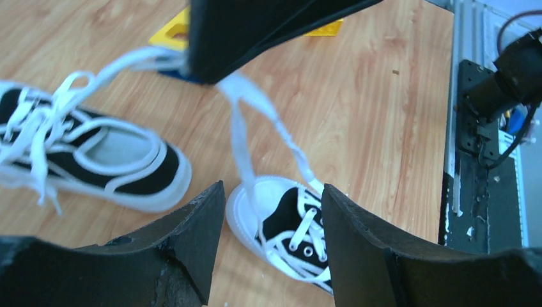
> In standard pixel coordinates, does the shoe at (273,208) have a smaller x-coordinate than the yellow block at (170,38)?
no
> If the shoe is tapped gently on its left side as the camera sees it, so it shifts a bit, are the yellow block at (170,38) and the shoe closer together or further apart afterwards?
further apart
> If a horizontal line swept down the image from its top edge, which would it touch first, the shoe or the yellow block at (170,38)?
the yellow block
